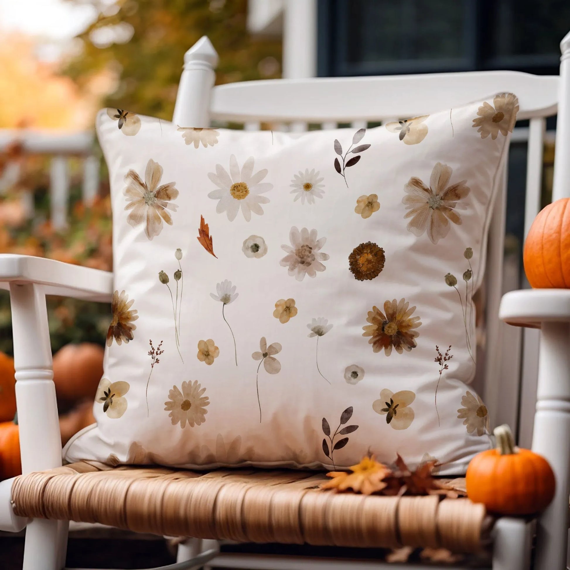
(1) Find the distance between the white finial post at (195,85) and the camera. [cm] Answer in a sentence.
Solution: The picture puts the white finial post at (195,85) at a depth of 136.2 cm.
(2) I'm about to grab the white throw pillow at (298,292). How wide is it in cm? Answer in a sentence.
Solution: The breadth of the white throw pillow at (298,292) is about 40.3 cm.
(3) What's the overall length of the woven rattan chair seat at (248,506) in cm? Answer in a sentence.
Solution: Along its longest axis, the woven rattan chair seat at (248,506) measures 46.0 cm.
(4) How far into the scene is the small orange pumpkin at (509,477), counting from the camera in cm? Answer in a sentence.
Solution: The camera sees the small orange pumpkin at (509,477) at a depth of 89.2 cm.
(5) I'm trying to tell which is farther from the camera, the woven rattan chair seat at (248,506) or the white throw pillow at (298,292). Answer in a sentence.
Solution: Of the woven rattan chair seat at (248,506) and the white throw pillow at (298,292), the one with the larger depth is the white throw pillow.
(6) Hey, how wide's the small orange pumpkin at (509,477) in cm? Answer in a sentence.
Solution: From the image, the width of the small orange pumpkin at (509,477) is estimated at 8.6 cm.
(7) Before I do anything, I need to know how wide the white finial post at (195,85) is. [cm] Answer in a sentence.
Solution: To grasp the white finial post at (195,85), the gripper must open about 4.5 cm.
